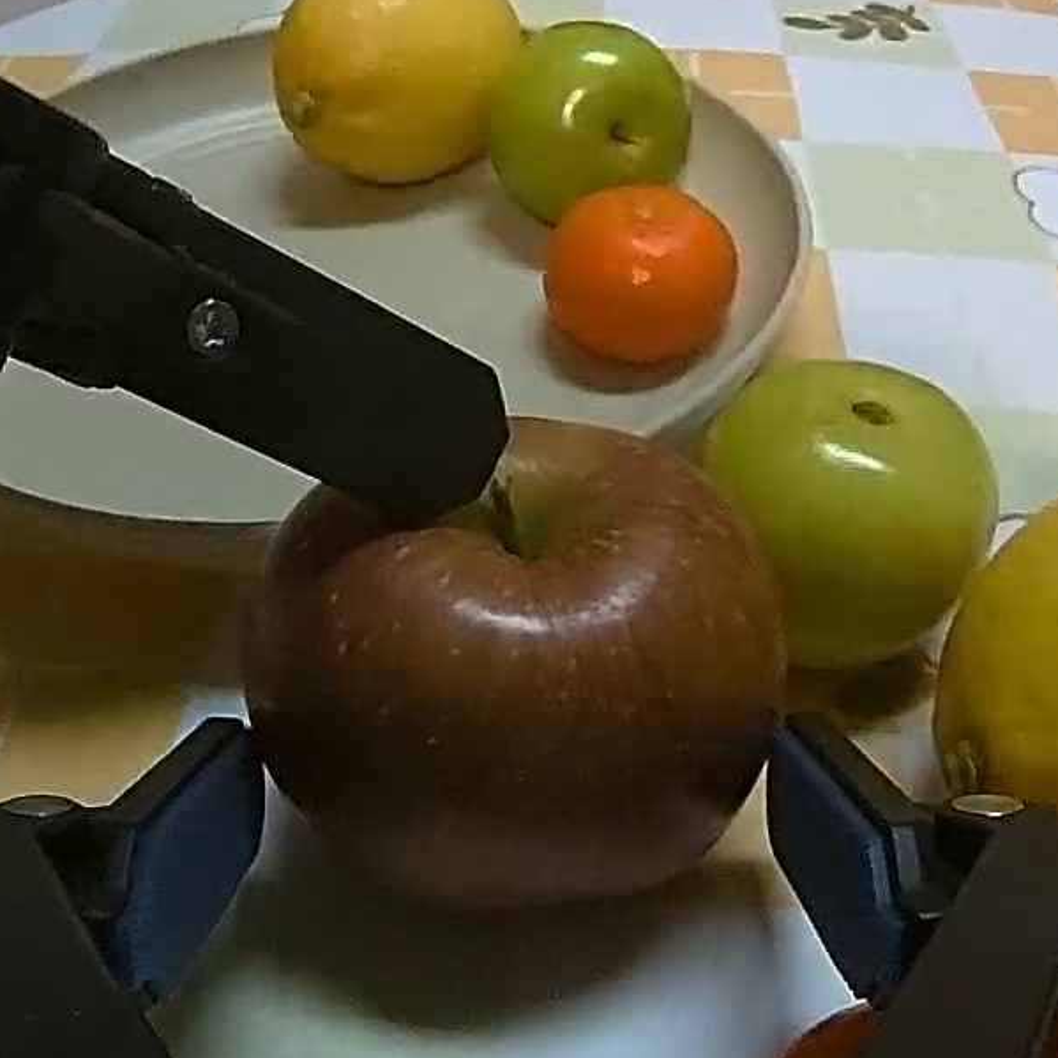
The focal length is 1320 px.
the red apple at (516, 677)_width (mm) = 55
depth to the red apple at (516, 677) (mm) = 120
